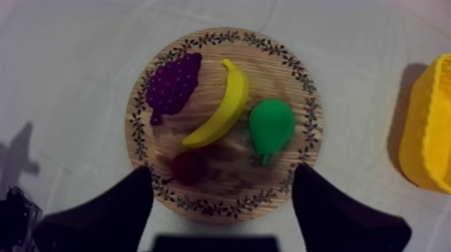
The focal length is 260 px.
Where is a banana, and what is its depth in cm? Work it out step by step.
Location: (217, 126)
Endpoints: (202, 146), (240, 70)
Span in pixels = √((240 - 202)² + (146 - 70)²) = 85 px
Real span ≈ 12.4 cm
Depth = focal length × real span / span in pixels = 260 × 12.4 / 85 = 37.9 cm
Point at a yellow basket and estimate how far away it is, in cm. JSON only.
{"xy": [425, 149], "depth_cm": 27.2}
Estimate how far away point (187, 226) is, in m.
0.369
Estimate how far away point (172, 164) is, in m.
0.351
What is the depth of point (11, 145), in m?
0.405
